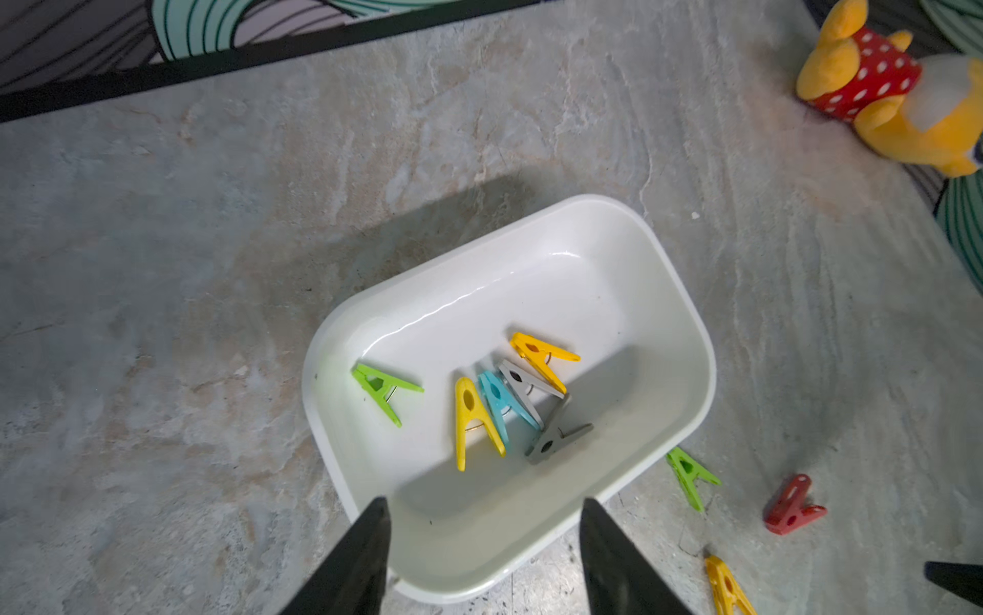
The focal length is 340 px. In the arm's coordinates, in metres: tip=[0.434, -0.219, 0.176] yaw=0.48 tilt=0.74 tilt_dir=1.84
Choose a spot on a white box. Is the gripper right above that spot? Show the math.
White box: at (531, 287)
Going straight down, the gripper lands at: (443, 446)
Error right in the image: about 0.069 m
Error up in the image: about 0.115 m
Image right, in the arm's axes = (cos(yaw), sin(yaw)) = (cos(0.48), sin(0.48)) = (0.887, 0.462)
Image up, in the arm's axes = (-sin(yaw), cos(yaw)) = (-0.462, 0.887)
Move = error right * image right + error up * image up = 0.069 * (0.887, 0.462) + 0.115 * (-0.462, 0.887) = (0.008, 0.134) m
Target = tip + move = (0.434, -0.219) + (0.008, 0.134) = (0.442, -0.085) m
Length of the move = sqrt(0.008^2 + 0.134^2) = 0.134 m
Lined up (within 0.02 m)? 0.134 >= 0.02, so no
